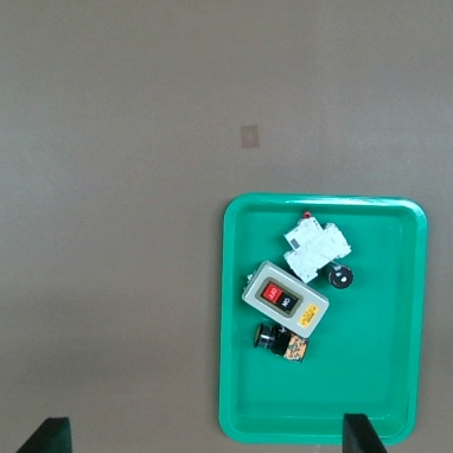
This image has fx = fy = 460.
> Need depth of the tray @ x=359, y=369 from the camera. Give it in mm. No need to be exact. Answer in JSON.
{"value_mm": 631}
> Give your best guess for how wide the tray @ x=359, y=369 is. Give it in mm. No need to be exact. Answer in JSON.
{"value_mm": 261}
